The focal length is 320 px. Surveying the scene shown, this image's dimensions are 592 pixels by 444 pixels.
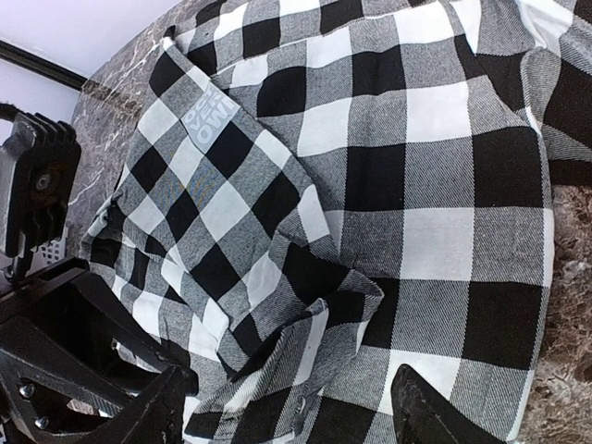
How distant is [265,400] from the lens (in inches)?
5.17

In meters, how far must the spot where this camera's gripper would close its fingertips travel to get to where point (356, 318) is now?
0.08

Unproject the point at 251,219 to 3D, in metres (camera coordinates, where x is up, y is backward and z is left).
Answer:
(0.002, -0.230, 0.027)

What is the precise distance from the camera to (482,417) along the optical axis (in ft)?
0.36

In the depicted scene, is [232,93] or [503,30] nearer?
[503,30]

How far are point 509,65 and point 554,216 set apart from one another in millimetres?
86

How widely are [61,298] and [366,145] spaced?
0.629 feet

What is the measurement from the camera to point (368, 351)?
0.17 meters

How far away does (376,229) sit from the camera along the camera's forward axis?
0.18 meters

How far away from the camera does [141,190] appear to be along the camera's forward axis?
30.0cm

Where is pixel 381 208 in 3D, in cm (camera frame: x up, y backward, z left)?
(0.8, -17.8, -5.4)

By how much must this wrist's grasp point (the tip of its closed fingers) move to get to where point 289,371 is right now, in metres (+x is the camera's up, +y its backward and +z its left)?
(-0.019, -0.047, 0.000)

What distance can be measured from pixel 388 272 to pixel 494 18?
165 mm

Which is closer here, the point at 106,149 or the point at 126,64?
the point at 106,149

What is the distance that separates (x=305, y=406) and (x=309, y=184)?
0.462 feet

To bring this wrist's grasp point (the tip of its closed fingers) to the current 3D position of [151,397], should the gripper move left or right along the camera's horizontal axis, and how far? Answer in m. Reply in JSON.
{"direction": "left", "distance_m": 0.037}

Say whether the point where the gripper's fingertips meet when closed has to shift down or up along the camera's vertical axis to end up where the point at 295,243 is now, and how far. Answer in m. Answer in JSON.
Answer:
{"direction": "up", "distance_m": 0.040}

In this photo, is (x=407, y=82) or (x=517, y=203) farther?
(x=407, y=82)

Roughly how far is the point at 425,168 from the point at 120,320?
176 millimetres

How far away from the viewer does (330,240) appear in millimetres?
170

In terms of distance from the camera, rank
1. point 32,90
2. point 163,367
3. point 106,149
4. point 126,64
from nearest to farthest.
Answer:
point 163,367 → point 106,149 → point 126,64 → point 32,90

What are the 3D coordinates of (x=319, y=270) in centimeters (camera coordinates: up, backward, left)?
(-2.5, -16.8, -1.7)

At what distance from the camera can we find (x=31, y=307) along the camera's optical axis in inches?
4.13

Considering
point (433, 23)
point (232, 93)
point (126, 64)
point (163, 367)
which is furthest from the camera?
point (126, 64)

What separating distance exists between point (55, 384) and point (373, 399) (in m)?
0.16

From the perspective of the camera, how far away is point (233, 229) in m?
0.24

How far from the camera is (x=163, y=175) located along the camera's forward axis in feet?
0.96
